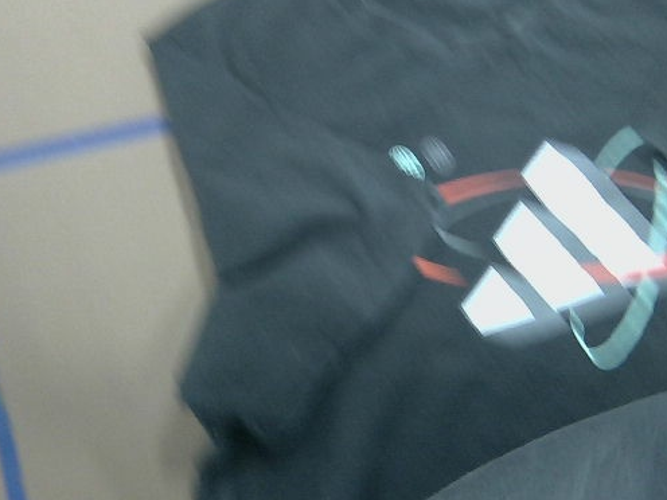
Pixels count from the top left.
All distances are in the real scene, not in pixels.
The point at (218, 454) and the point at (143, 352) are 7 cm apart.
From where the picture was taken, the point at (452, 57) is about 43 cm away.
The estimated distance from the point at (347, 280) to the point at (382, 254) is 3 cm.
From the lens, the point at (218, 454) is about 36 cm away.
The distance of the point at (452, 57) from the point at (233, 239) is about 20 cm.
